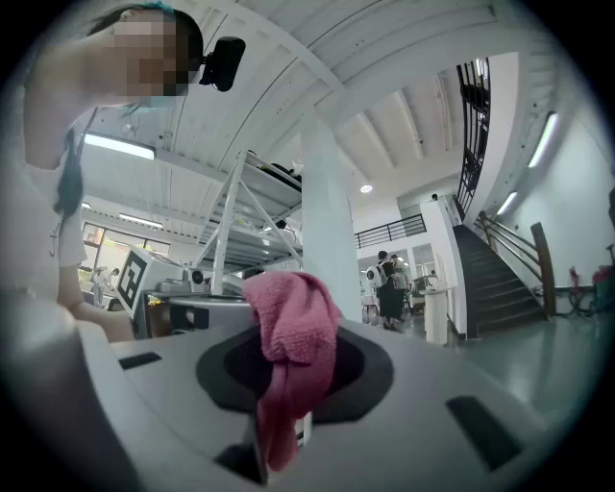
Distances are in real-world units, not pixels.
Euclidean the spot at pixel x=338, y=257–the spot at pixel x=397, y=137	6.73 m
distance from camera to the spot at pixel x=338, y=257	0.68 m
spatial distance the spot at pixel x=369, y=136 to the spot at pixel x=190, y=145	5.86 m
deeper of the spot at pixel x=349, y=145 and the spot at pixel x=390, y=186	the spot at pixel x=390, y=186
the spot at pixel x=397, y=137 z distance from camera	4.40 m
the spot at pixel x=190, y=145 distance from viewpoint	1.39 m
